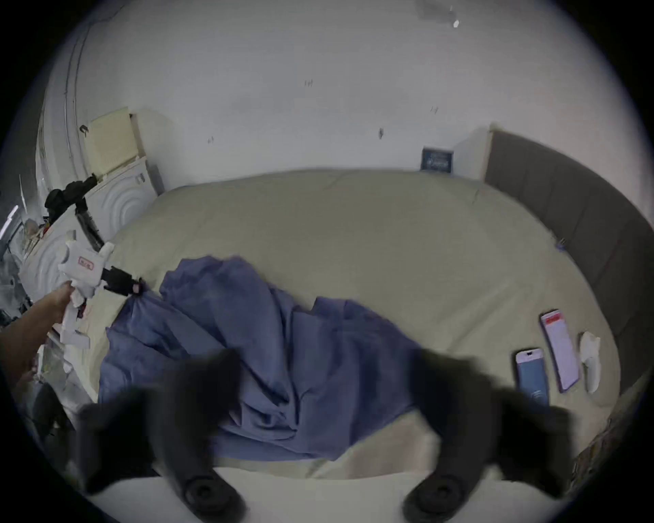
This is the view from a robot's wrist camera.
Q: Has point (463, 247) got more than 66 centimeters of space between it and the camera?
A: nope
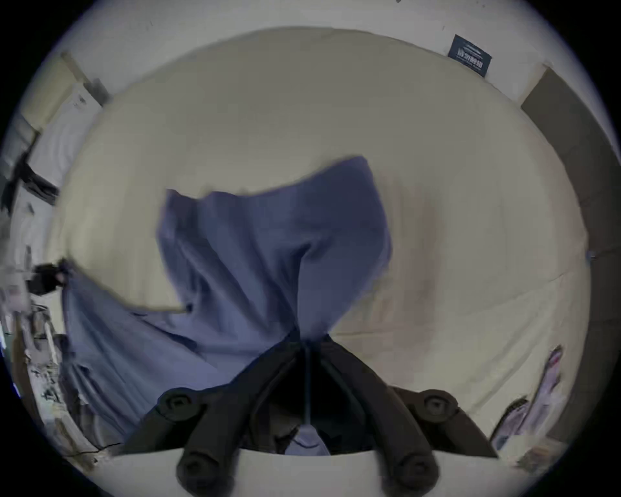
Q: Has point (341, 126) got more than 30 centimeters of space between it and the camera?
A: nope
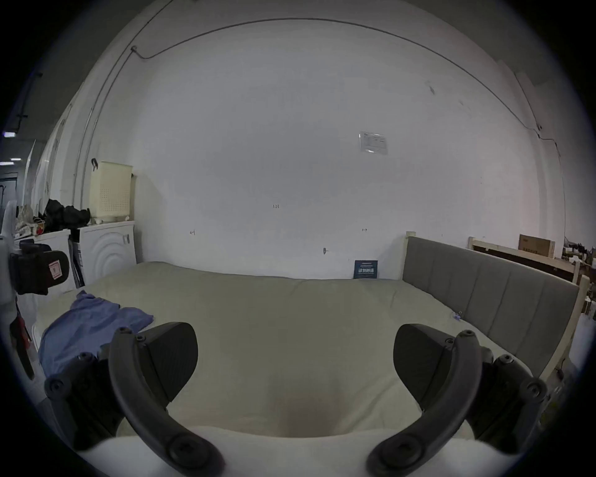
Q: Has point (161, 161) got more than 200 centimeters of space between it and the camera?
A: nope
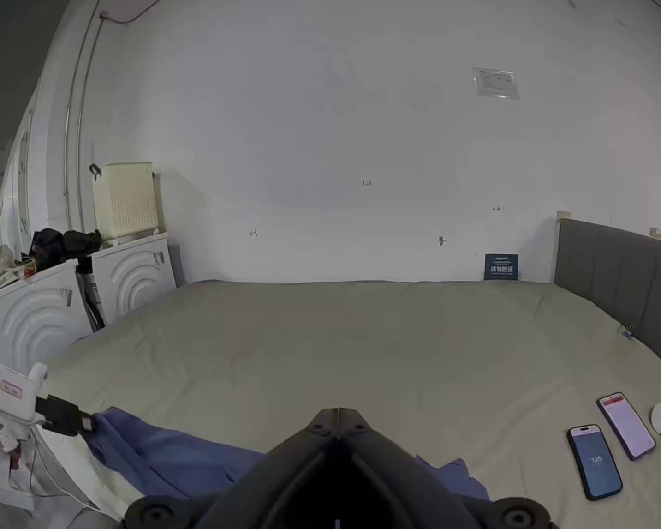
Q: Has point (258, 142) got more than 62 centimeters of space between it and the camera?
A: yep
